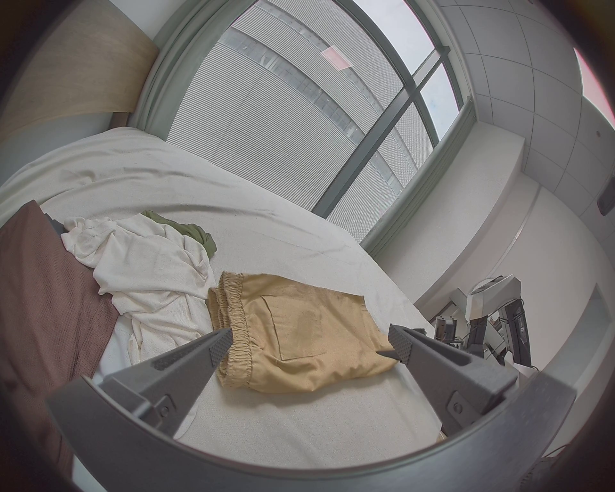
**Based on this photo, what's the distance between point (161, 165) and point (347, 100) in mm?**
1341 millimetres

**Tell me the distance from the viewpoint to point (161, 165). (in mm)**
448 millimetres

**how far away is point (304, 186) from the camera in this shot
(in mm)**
1373 millimetres

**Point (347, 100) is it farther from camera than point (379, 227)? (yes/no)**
no

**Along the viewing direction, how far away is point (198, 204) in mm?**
422 millimetres

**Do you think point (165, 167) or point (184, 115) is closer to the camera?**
point (165, 167)

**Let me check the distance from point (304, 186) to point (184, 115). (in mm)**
1032 millimetres

